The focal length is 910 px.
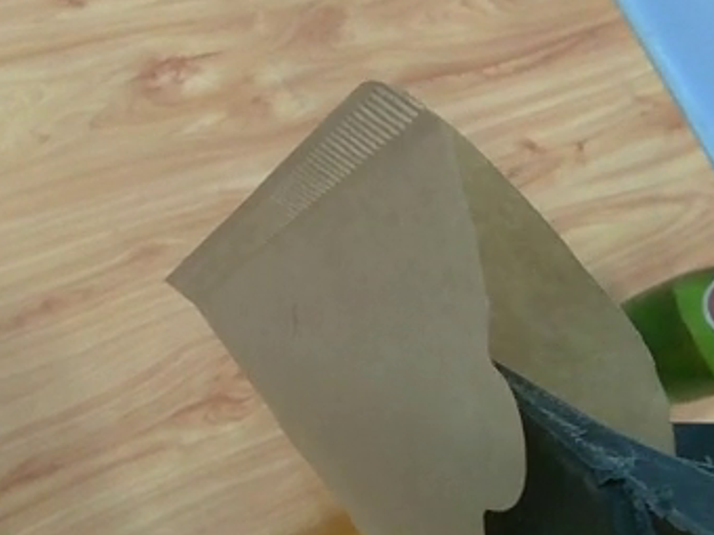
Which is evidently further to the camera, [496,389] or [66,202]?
[66,202]

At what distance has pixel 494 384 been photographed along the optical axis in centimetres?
13.4

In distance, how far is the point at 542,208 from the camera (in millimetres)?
608

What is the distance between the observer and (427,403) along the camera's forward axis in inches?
5.82

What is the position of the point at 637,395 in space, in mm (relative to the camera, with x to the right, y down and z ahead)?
(42, 19, 146)

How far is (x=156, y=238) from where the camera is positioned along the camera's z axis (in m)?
0.48

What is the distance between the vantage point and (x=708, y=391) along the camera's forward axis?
535 millimetres

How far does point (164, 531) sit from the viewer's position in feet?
1.43

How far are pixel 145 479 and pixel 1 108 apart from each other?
214mm

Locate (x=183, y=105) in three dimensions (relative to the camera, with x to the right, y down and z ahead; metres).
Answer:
(-0.102, -0.094, 0.521)

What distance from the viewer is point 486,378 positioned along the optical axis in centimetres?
13.5

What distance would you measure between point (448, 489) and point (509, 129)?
49.3cm

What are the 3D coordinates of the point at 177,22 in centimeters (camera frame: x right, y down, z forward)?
(-10.9, -14.9, 54.0)

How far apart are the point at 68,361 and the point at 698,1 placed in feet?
1.83

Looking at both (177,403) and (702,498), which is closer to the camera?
(702,498)

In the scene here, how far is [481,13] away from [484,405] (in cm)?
55.0

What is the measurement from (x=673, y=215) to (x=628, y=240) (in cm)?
4.7

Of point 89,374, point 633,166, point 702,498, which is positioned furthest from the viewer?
point 633,166

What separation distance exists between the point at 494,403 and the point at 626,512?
41mm

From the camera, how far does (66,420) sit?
43.2cm

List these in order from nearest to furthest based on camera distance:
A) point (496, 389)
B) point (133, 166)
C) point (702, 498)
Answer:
1. point (702, 498)
2. point (496, 389)
3. point (133, 166)

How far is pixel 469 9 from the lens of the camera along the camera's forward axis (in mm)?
644

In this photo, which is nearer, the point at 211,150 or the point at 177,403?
the point at 177,403
